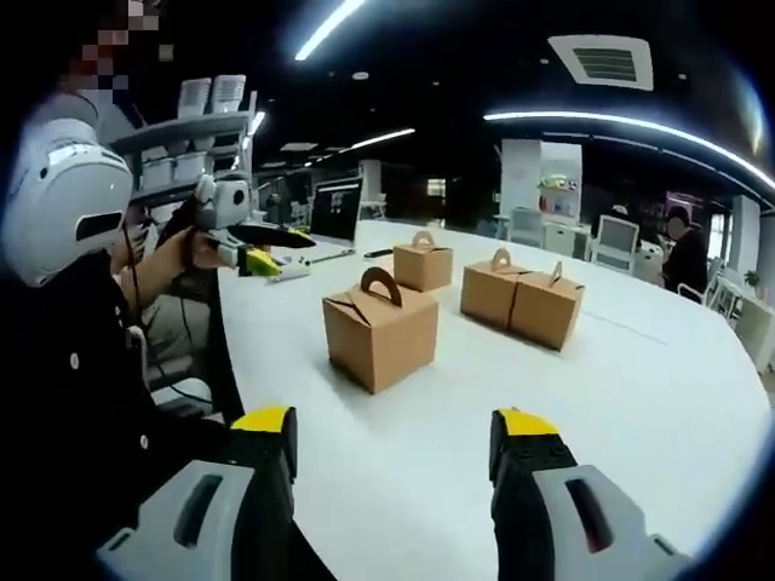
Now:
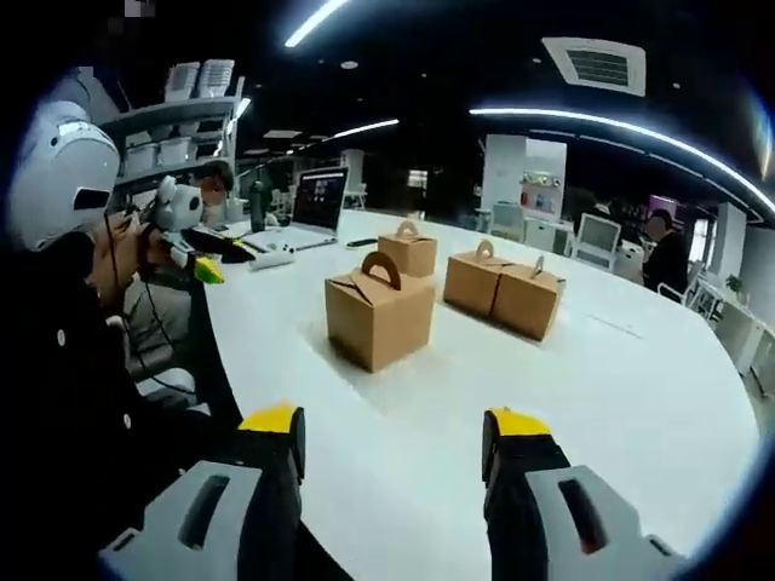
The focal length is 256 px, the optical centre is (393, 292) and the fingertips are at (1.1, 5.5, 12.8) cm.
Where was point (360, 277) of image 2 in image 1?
[359, 295]
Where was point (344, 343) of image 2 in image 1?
[345, 364]
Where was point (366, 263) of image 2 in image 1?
[365, 279]
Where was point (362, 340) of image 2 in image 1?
[362, 361]
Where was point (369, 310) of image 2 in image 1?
[367, 330]
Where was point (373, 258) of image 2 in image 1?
[372, 274]
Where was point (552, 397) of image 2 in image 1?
[569, 409]
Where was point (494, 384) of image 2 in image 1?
[507, 395]
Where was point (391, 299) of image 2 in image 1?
[392, 317]
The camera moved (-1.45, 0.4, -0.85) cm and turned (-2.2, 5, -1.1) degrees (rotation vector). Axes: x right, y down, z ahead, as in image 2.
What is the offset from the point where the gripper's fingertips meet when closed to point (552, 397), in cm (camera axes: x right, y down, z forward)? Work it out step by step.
Same point in image 1: (569, 409)
Lens distortion: too large to triangulate
Depth by eye ≈ 23.4 cm
Right of the camera ≈ 18.3 cm
Down from the camera ≈ 12.1 cm
Offset = (right, down, depth) − fingertips = (18.3, 12.1, 23.4) − (1.1, 5.5, 12.8) = (17.2, 6.6, 10.6) cm
Between the fingers? no
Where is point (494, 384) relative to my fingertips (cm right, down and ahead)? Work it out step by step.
Same point in image 1: (507, 395)
Lens distortion: too large to triangulate
Depth by eye ≈ 26.3 cm
Right of the camera ≈ 11.5 cm
Down from the camera ≈ 10.5 cm
Offset = (right, down, depth) − fingertips = (11.5, 10.5, 26.3) − (1.1, 5.5, 12.8) = (10.4, 5.0, 13.5) cm
Between the fingers? no
